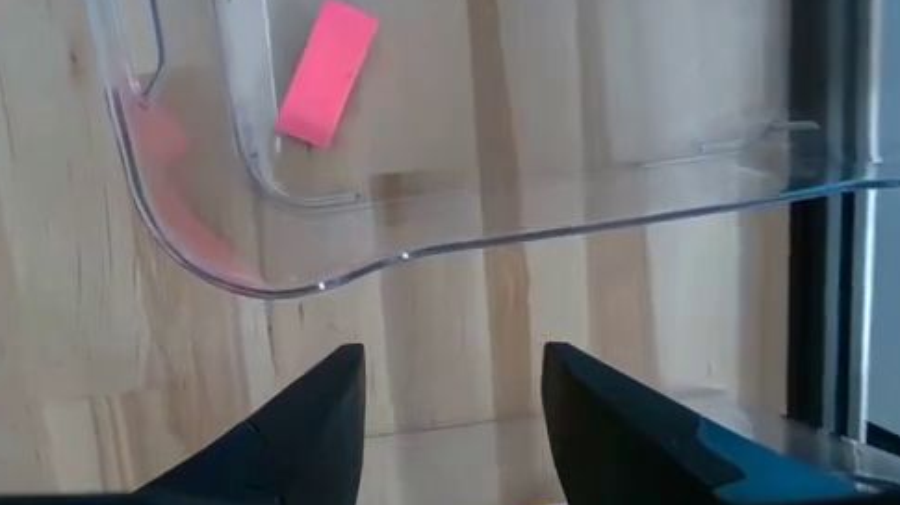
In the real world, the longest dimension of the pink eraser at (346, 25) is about 5.2 cm.
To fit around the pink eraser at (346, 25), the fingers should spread 2.2 cm.
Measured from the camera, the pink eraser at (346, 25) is 22.2 cm away.
